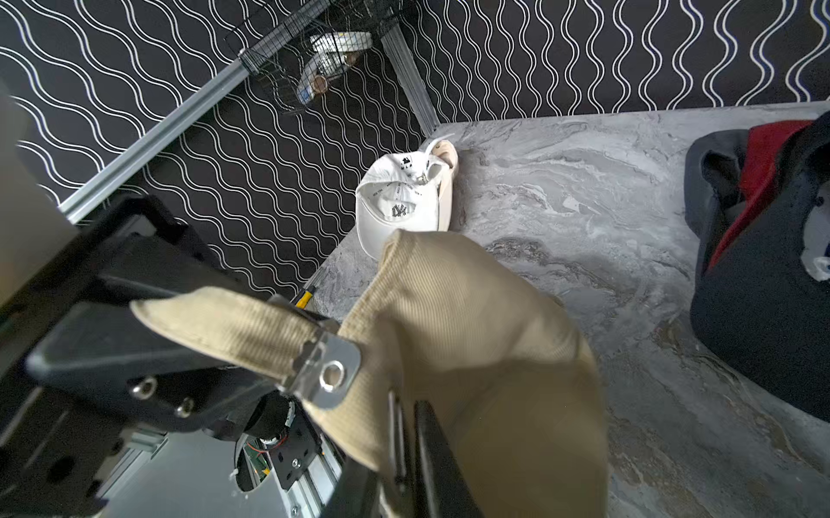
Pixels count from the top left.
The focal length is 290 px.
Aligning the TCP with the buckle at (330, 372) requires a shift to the left.
